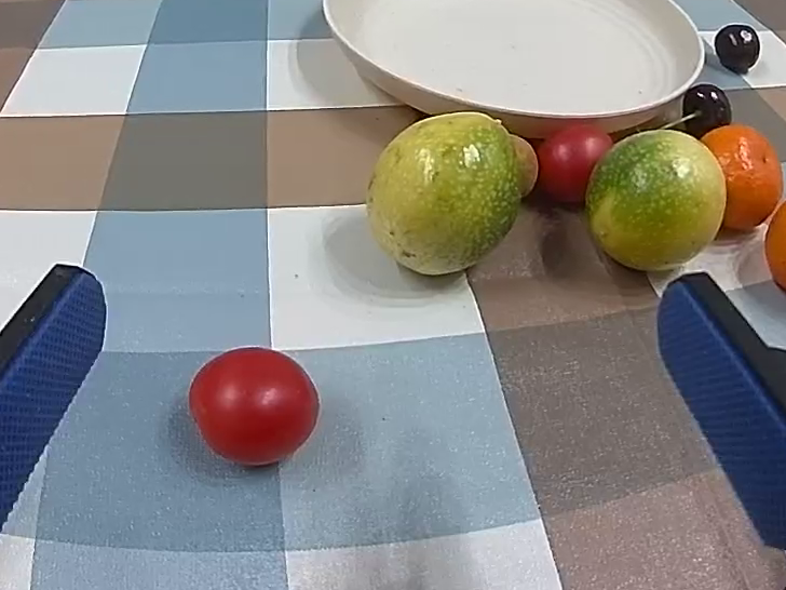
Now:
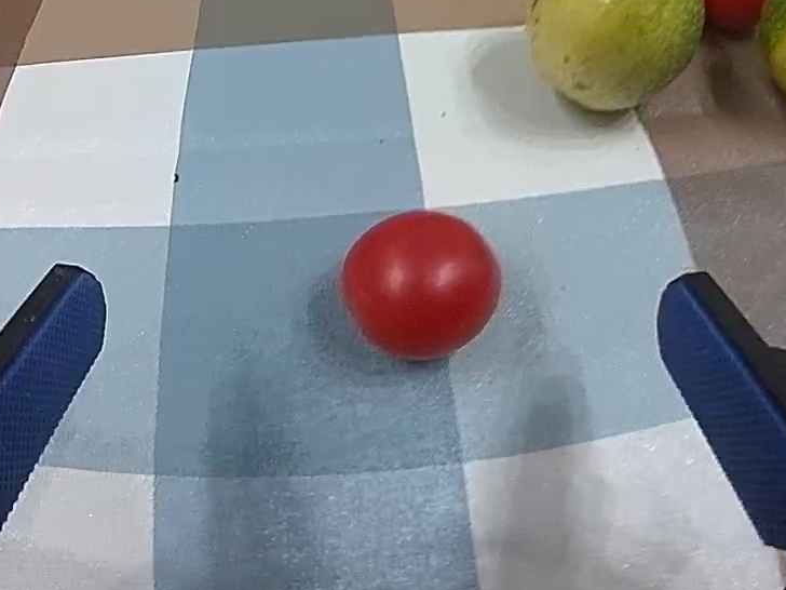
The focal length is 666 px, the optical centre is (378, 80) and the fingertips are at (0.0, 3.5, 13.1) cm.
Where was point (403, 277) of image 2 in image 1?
[235, 397]
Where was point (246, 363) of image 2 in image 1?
[117, 460]
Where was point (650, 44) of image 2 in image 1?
[461, 219]
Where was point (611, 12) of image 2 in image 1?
[426, 193]
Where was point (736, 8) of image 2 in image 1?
[570, 182]
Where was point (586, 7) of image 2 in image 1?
[407, 188]
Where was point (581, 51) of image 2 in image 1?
[403, 225]
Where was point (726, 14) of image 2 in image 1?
[560, 188]
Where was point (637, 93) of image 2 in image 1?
[457, 260]
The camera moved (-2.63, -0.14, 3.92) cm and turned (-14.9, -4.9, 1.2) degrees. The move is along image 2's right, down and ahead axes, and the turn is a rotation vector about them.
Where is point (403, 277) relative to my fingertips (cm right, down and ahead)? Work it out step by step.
Match in image 1: (235, 397)
Lens distortion: too large to triangulate
Depth ≈ 12.9 cm
Right of the camera = (x - centre x) × depth / focal length = (403 - 378) × 12.9 / 666 = 0.5 cm
Down from the camera = (y - centre y) × depth / focal length = (277 - 80) × 12.9 / 666 = 3.8 cm
Offset = (right, down, depth) - fingertips = (0.5, 3.8, 12.9) - (0.0, 3.5, 13.1) = (0.5, 0.3, -0.2) cm
Would the fingertips close on that exact spot? yes
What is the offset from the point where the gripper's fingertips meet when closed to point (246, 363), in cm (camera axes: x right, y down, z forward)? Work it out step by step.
Match in image 1: (117, 460)
Lens distortion: too large to triangulate
Depth ≈ 13.9 cm
Right of the camera ≈ -3.0 cm
Down from the camera ≈ 6.4 cm
Offset = (right, down, depth) - fingertips = (-3.0, 6.4, 13.9) - (0.0, 3.5, 13.1) = (-3.0, 2.9, 0.8) cm
Would the fingertips close on that exact spot? no
